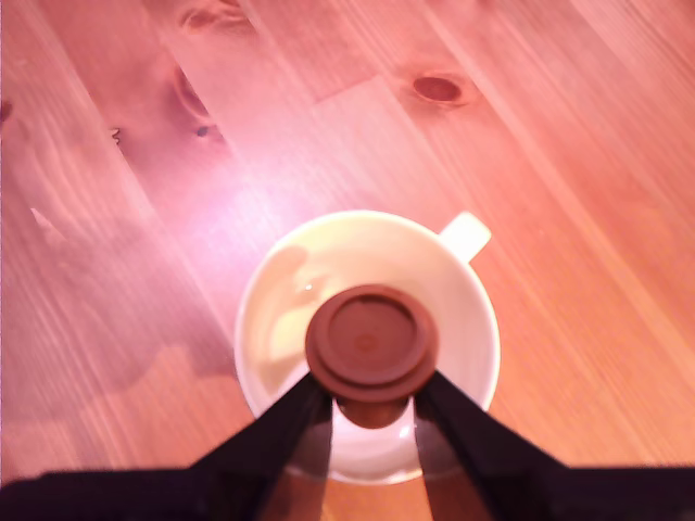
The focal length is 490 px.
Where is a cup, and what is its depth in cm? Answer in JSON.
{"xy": [339, 252], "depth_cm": 16.4}
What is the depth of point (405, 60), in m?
0.273
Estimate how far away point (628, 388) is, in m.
0.234
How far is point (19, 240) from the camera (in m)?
0.217
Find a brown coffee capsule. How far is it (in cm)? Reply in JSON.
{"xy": [373, 335], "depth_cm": 9.8}
